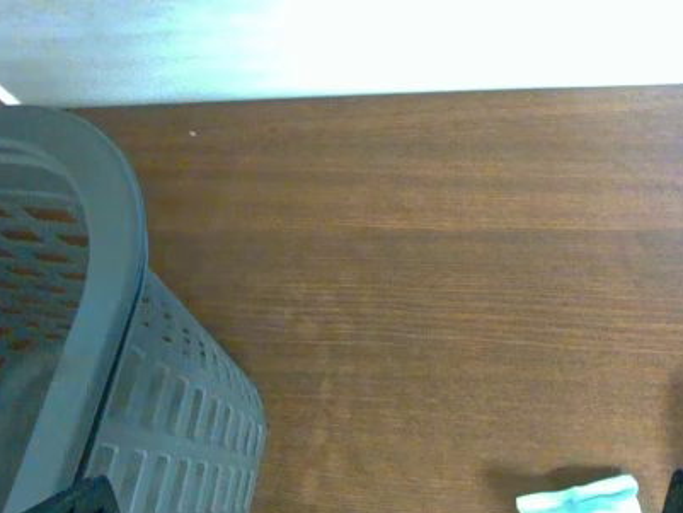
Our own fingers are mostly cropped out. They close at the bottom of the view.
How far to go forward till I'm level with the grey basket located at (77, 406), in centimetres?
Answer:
6.8 cm forward.
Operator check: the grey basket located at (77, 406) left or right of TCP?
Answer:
Going by the photo, left.
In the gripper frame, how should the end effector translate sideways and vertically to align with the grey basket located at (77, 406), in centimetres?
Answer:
Go 9.8 cm left and 3.0 cm down.
